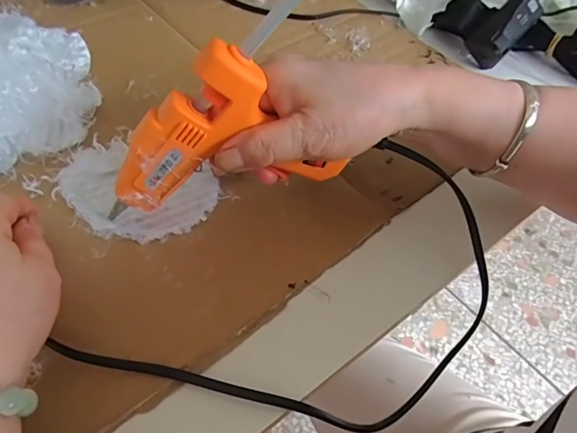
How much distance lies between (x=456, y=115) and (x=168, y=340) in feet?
0.68

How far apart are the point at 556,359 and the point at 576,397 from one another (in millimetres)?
1056

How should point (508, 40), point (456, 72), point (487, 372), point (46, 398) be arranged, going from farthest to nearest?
point (487, 372), point (508, 40), point (456, 72), point (46, 398)

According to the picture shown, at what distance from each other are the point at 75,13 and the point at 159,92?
0.15 meters

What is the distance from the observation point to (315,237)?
0.30 meters

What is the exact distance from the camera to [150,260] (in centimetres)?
27.6

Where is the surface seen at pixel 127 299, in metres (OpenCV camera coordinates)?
(-0.094, 0.048, 0.261)

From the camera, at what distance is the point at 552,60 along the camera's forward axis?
0.45 m

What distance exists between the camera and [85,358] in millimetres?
230

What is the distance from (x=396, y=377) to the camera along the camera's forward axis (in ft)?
1.45

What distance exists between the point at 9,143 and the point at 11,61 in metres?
0.06

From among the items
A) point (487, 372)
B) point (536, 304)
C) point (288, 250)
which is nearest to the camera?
point (288, 250)

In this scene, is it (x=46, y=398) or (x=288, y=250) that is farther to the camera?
(x=288, y=250)

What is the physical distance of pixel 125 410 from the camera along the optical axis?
23.0 centimetres

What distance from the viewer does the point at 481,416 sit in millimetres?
423

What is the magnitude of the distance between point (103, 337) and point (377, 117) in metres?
0.19

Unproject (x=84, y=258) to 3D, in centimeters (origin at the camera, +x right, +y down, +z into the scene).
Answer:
(-12.4, 2.6, 27.3)

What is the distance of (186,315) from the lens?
10.20 inches

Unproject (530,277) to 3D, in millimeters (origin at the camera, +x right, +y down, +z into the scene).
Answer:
(665, 167, 1236)

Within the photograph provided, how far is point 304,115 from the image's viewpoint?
242 millimetres

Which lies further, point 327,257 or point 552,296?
point 552,296

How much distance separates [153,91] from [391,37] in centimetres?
24.2

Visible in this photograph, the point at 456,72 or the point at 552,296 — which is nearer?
the point at 456,72
